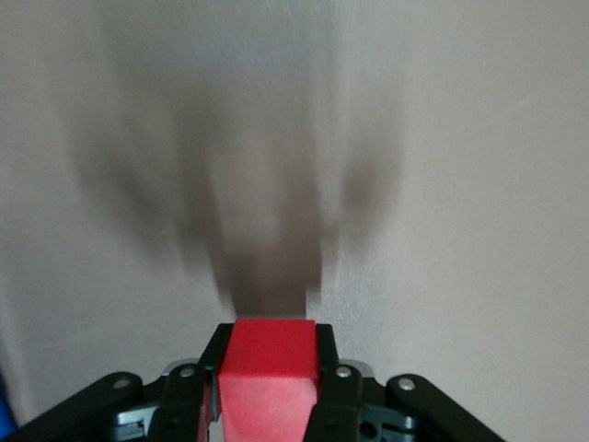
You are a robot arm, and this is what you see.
Question: Looking at this photo, is the red cube @ x=271, y=368 farther from the camera than the surface at x=5, y=171? Return a boolean.
Answer: false

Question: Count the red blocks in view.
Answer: One.

Question: If I'm looking through this camera, how far away is the surface at x=560, y=294? Use a full sentence.
Answer: The photo places the surface at x=560, y=294 at a depth of 6.8 inches.

Question: How far does the camera sit from the surface at x=121, y=401? Use a full sentence.
Answer: As far as I can tell, the surface at x=121, y=401 is 4.0 inches from the camera.

Question: The surface at x=560, y=294 from the red cube @ x=271, y=368, distance? Use a full sentence.
Answer: The straight-line distance between the surface at x=560, y=294 and the red cube @ x=271, y=368 is 5.8 inches.

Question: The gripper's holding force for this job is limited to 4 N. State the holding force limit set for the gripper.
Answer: The holding force limit is 4 N.

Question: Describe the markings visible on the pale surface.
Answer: The pale surface is plain apart from soft, blurry dark shadows.

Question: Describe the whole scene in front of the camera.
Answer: A red, block-shaped object sits at the bottom center between the black jointed fingers of a gripper. Behind it is a plain pale grey surface with blurry dark shadows spreading across it. A bit of blue shows at the lower left edge.

